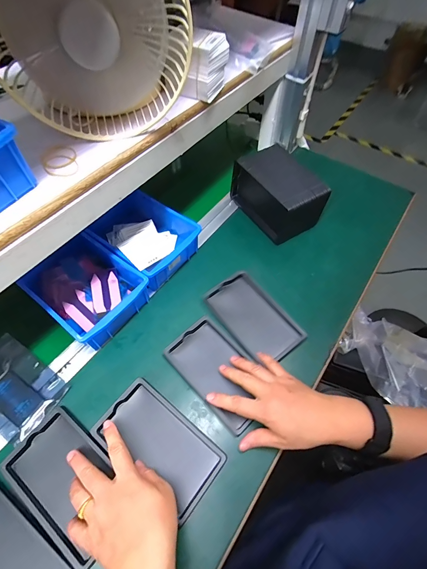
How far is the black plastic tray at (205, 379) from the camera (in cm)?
43.3
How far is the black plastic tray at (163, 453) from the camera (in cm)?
38.2
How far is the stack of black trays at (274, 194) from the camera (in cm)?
58.7
